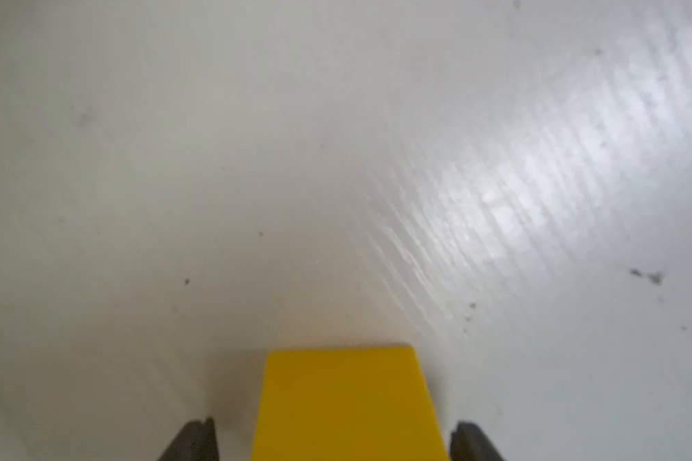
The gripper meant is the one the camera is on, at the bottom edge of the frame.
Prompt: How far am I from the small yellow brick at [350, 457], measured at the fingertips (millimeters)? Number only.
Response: 26

